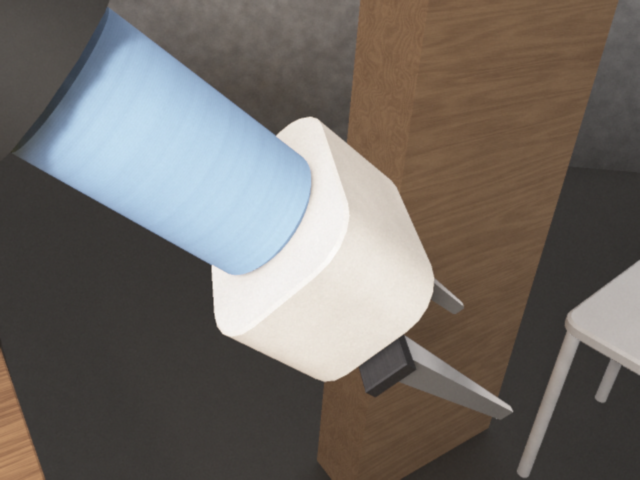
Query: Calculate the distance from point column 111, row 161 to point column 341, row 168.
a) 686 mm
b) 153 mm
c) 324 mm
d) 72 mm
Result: d)
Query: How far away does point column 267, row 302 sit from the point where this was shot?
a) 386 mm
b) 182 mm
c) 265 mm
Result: b)
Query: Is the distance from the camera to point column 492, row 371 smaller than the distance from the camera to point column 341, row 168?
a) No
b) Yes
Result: a)
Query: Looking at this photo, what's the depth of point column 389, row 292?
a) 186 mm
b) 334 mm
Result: a)
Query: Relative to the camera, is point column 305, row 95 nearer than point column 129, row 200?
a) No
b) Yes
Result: a)
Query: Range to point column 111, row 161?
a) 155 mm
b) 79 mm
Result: a)
